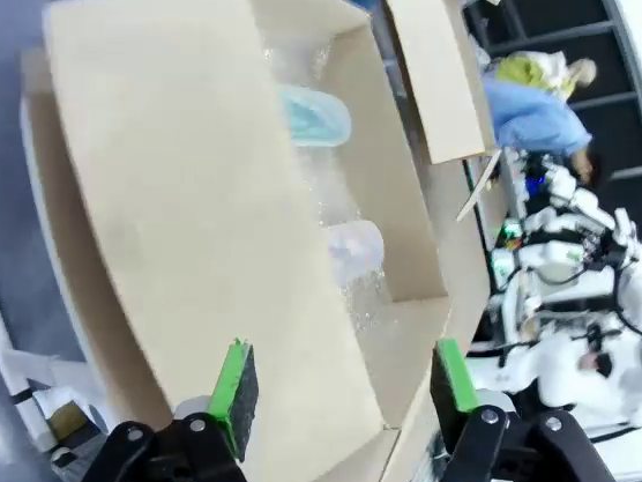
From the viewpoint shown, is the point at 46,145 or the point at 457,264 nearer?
the point at 46,145

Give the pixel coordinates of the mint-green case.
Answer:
[318, 118]

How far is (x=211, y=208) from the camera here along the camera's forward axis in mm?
229

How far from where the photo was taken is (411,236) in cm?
53.4

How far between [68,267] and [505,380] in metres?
1.193

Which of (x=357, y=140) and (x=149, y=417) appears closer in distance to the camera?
(x=149, y=417)

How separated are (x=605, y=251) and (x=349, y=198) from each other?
74.5 cm

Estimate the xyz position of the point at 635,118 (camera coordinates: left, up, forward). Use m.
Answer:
(-3.523, 1.389, 3.612)

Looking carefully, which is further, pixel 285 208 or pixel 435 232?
pixel 435 232

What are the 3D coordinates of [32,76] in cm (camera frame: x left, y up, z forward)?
(18.3, 10.4, 20.6)

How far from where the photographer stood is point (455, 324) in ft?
2.762

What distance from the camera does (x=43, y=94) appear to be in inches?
8.41

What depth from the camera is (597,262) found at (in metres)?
0.878

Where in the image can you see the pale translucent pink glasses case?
[357, 245]

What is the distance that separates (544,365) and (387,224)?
85.0 cm

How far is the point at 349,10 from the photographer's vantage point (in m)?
0.395

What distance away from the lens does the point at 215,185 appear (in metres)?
0.231

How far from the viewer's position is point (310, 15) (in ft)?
1.268

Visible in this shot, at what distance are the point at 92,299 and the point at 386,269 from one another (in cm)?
39.1
